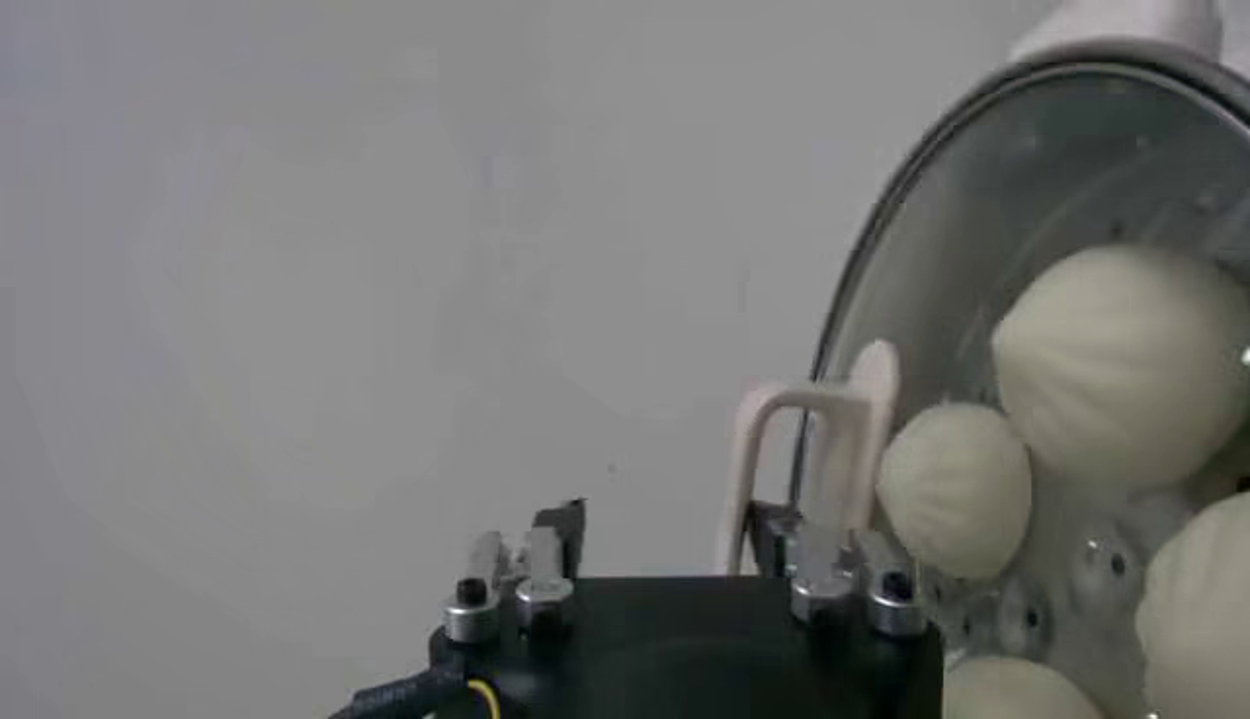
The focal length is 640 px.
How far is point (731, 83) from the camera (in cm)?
51.5
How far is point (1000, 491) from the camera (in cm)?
26.2
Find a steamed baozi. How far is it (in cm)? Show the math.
Location: (958, 479)
Edge pixels: (954, 405), (954, 575)
Size in the image = 575 - 405 = 170 px
Physical size ≈ 7.5 cm
Depth = focal length * physical size / size in the image = 640 * 7.5 / 170 = 28.2 cm
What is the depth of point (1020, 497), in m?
0.260
